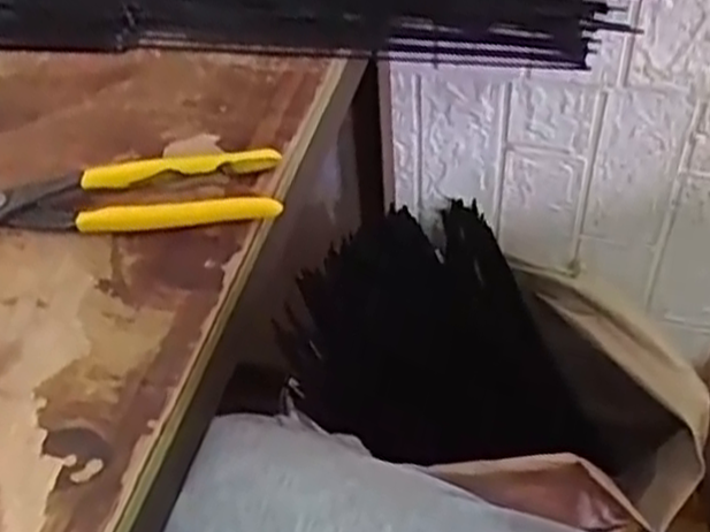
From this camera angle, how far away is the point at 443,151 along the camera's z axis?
76.9 centimetres

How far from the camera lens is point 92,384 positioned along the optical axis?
0.419 metres

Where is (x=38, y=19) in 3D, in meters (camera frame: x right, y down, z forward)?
(-0.205, -0.160, 0.592)

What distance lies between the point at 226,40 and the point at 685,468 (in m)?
0.502

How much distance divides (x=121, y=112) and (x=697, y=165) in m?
0.447

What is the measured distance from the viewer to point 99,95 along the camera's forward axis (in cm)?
56.7

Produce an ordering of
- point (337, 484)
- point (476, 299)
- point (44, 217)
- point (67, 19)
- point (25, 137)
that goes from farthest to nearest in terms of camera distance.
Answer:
1. point (476, 299)
2. point (67, 19)
3. point (25, 137)
4. point (44, 217)
5. point (337, 484)

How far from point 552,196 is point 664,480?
26.5cm

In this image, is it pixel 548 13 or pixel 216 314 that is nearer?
pixel 216 314

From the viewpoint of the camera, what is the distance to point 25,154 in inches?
20.95

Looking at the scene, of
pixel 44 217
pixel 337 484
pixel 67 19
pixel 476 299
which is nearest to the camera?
pixel 337 484

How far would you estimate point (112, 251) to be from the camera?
474 mm

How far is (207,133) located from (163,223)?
0.084 meters

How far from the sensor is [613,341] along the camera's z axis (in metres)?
0.766

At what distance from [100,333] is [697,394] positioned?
517 millimetres

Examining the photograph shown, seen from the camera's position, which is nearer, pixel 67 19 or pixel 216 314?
pixel 216 314

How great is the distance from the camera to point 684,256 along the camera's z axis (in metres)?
0.780

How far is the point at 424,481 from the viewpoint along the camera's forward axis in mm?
459

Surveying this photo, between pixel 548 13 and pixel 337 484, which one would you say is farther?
pixel 548 13

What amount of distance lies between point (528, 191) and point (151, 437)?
46.7 centimetres

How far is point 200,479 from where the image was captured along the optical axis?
43.2 centimetres

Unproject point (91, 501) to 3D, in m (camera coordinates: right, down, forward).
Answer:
(-0.110, 0.099, 0.379)

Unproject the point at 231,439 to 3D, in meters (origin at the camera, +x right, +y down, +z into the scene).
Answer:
(-0.061, 0.086, 0.447)
